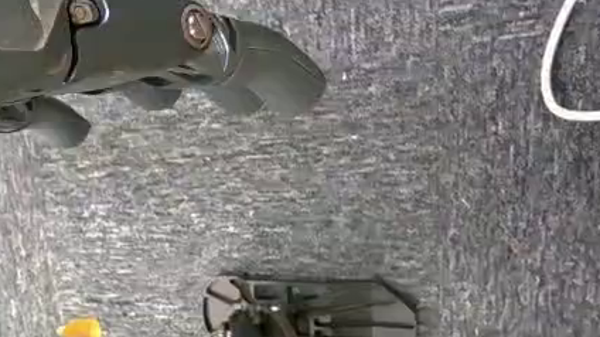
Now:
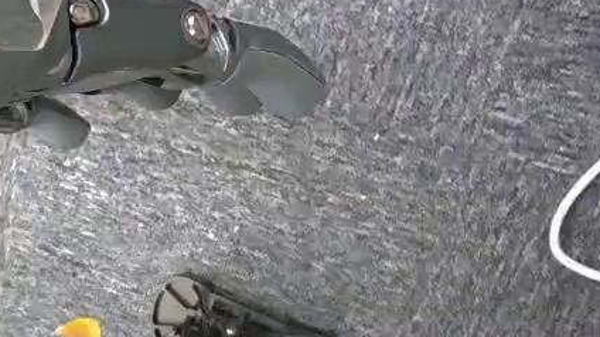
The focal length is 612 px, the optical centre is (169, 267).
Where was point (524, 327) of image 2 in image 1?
[561, 200]
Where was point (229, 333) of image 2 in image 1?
[275, 310]
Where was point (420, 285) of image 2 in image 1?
[442, 198]
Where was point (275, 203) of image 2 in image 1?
[277, 175]
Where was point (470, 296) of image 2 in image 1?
[494, 190]
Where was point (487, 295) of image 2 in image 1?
[510, 182]
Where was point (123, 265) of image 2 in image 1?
[164, 288]
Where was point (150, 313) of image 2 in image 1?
[203, 325]
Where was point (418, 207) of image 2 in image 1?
[409, 125]
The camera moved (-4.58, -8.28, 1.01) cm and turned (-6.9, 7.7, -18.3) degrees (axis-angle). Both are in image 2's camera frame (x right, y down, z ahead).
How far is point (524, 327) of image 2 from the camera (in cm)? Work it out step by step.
Same point in image 1: (561, 200)
Lens distortion: small
With the camera's turn undone = (561, 200) rotated by (6.9, -7.7, 18.3) degrees = (469, 240)
Parallax in y = 240 - 327 = -87 px
Pixels from centre = 240 - 267 = -27 px
Depth = (focal length · move down - pixels from centre · move ahead) / parallax = (612 · (-8.28) - (-27) · 1.01) / (-87) = (-5067.36 - (-27.27)) / (-87) = -5040.09 / (-87) = 57.9 cm
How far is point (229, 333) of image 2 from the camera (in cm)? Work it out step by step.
Same point in image 1: (275, 310)
Lens distortion: small
With the camera's turn undone = (275, 310) rotated by (6.9, -7.7, 18.3) degrees = (186, 255)
Parallax in y = 255 - 333 = -78 px
Pixels from centre = 255 - 267 = -12 px
Depth = (focal length · move down - pixels from centre · move ahead) / parallax = (612 · (-8.28) - (-12) · 1.01) / (-78) = (-5067.36 - (-12.12)) / (-78) = -5055.24 / (-78) = 64.8 cm
